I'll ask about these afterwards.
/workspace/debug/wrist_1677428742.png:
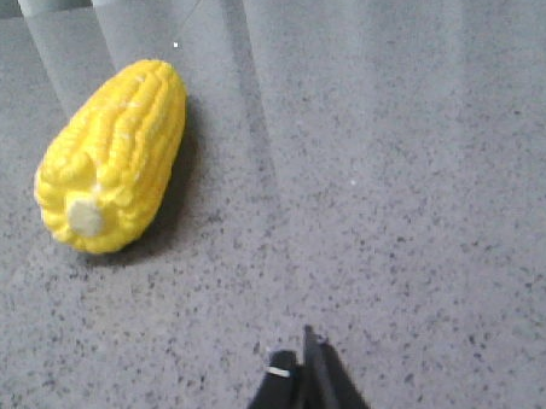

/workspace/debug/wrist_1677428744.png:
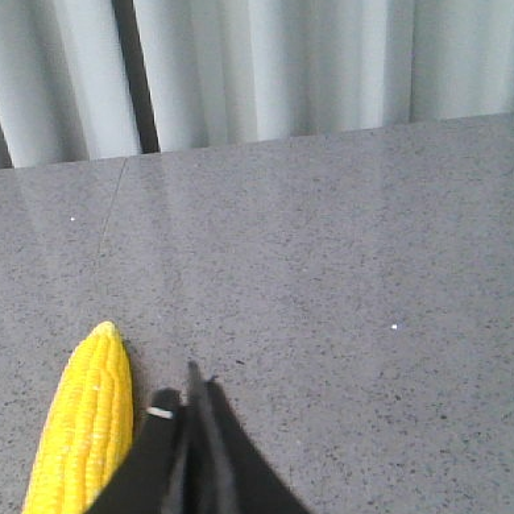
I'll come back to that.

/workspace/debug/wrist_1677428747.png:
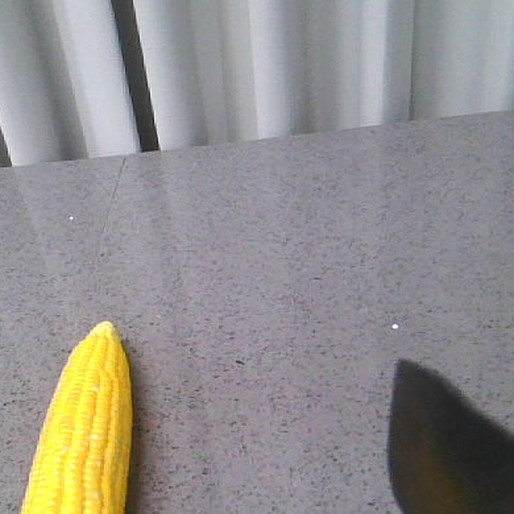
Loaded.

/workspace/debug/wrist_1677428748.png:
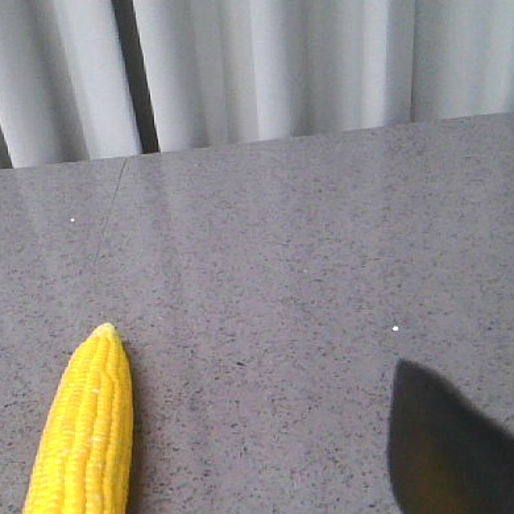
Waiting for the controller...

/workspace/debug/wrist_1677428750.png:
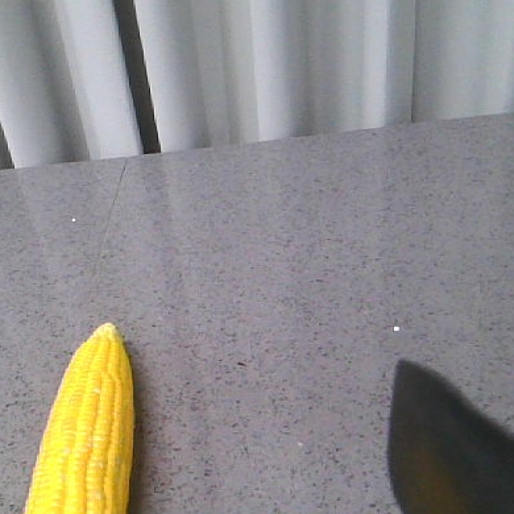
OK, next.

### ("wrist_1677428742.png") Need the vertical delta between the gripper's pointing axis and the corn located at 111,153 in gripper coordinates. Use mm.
17 millimetres up

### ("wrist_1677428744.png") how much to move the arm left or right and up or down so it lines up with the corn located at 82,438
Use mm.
53 millimetres to the left, then 129 millimetres down

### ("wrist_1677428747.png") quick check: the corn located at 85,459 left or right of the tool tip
left

